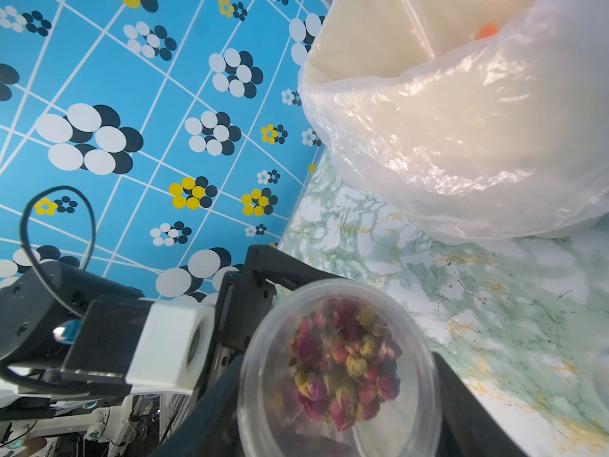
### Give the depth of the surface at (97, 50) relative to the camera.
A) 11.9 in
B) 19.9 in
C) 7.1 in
B

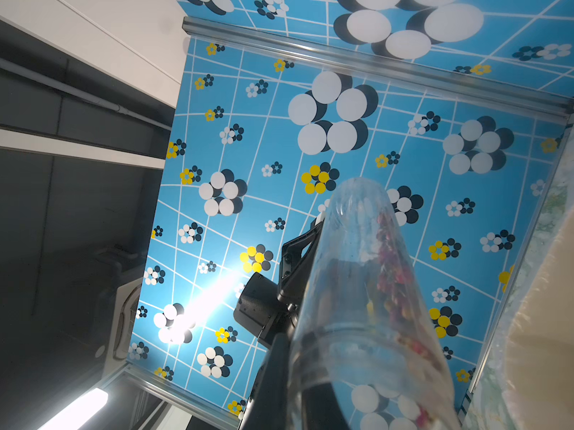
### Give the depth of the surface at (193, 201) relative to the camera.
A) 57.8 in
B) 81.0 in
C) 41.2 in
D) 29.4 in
D

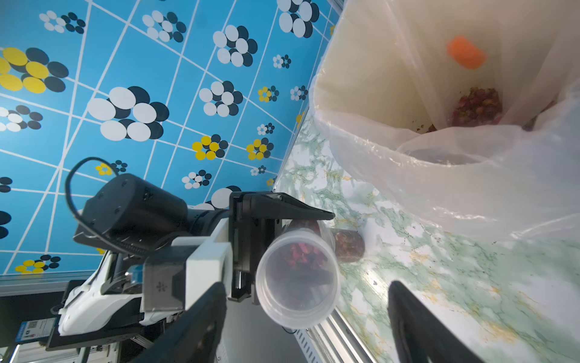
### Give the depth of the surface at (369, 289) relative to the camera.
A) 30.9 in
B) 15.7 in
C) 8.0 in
B

